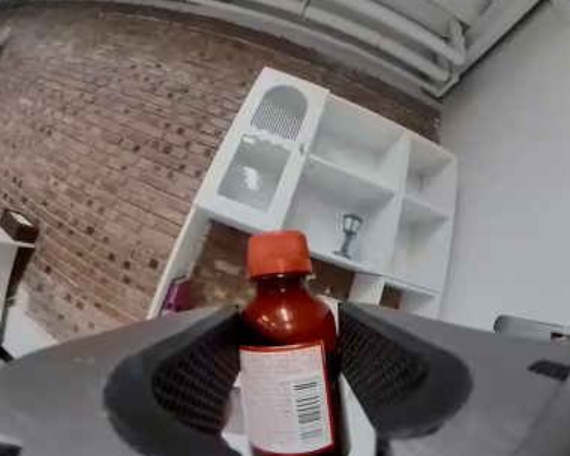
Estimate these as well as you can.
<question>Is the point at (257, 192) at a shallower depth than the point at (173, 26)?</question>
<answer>Yep</answer>
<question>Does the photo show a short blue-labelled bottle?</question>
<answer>Nope</answer>
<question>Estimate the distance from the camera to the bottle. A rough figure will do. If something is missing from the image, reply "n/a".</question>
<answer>About 100 mm from the camera.</answer>
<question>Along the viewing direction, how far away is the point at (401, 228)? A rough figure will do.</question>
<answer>1073 mm.</answer>
